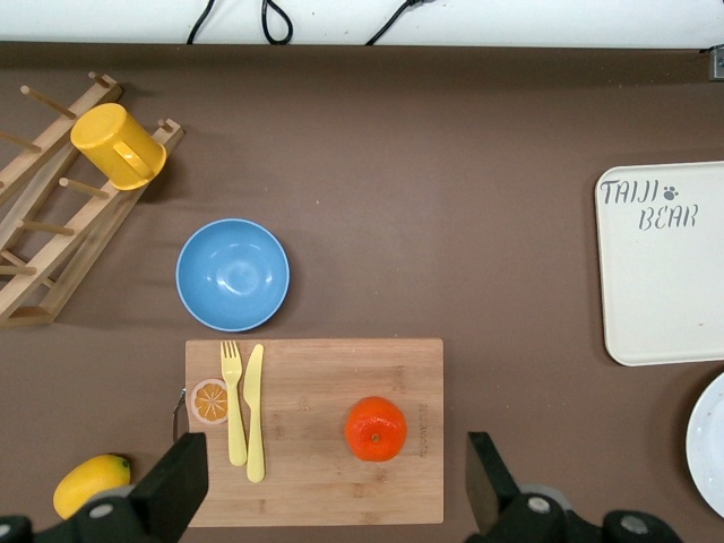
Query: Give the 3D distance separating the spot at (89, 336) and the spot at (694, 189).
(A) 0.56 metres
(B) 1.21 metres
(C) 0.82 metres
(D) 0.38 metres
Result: C
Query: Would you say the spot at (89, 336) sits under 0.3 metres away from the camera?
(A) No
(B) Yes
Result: A
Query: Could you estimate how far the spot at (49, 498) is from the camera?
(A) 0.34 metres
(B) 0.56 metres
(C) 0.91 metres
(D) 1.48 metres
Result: B
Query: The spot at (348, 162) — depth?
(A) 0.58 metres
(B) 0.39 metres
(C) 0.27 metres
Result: A
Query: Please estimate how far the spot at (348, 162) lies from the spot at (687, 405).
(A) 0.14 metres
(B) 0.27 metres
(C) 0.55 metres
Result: C
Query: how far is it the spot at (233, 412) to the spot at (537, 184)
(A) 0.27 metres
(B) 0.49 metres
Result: B
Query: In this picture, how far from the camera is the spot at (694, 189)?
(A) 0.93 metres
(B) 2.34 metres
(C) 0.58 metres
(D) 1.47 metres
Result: C
